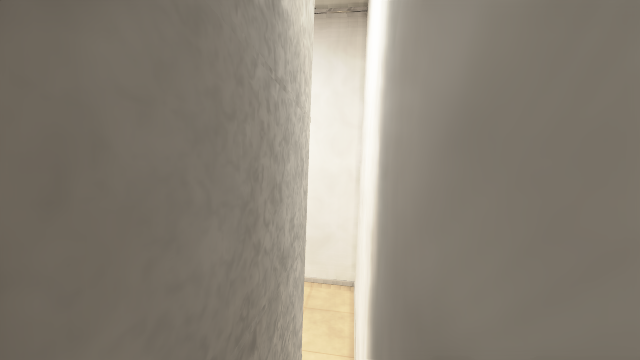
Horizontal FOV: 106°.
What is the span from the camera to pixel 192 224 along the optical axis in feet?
0.782

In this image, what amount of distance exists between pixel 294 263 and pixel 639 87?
70.2cm

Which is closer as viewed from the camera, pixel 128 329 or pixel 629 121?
pixel 629 121

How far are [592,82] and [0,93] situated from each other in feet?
0.755

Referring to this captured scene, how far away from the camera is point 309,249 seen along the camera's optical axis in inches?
105.01

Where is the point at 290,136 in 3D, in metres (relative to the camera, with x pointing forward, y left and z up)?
(0.588, 0.072, 0.106)

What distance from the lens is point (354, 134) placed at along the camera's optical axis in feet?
8.367

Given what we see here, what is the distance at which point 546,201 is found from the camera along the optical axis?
0.094m

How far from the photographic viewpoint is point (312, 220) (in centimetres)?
264.9

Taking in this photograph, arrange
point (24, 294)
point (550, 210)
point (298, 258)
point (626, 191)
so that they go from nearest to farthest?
point (626, 191) < point (550, 210) < point (24, 294) < point (298, 258)

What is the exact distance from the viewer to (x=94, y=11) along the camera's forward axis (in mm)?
142

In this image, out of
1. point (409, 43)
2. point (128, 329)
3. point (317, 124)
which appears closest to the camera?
point (128, 329)

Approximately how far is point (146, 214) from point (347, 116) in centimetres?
250.5

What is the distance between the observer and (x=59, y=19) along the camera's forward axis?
12.5 cm

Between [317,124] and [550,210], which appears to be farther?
[317,124]

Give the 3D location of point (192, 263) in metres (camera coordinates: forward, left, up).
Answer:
(0.241, 0.128, -0.084)

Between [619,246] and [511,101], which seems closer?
[619,246]

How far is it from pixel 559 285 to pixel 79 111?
0.240 m

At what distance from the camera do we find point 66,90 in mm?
130

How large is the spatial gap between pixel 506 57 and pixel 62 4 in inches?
9.15

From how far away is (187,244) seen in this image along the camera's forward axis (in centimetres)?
23.2

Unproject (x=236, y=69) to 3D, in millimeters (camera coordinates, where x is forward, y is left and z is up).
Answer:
(311, 108, 143)
